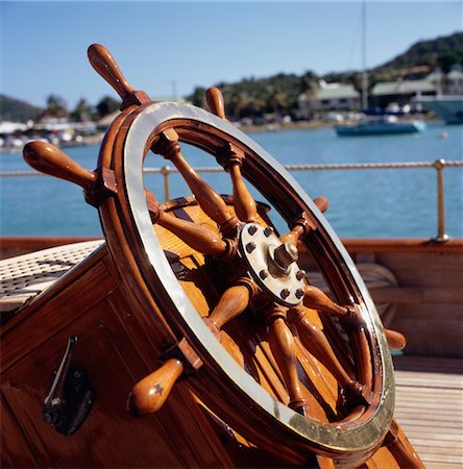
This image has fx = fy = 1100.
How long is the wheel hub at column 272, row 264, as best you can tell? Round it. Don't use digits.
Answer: Nineteen centimetres.
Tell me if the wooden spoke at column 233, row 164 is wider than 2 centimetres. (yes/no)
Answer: Yes.
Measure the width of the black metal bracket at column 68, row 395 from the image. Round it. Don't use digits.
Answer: Nine centimetres.
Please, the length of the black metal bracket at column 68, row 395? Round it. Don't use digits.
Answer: Nineteen centimetres.
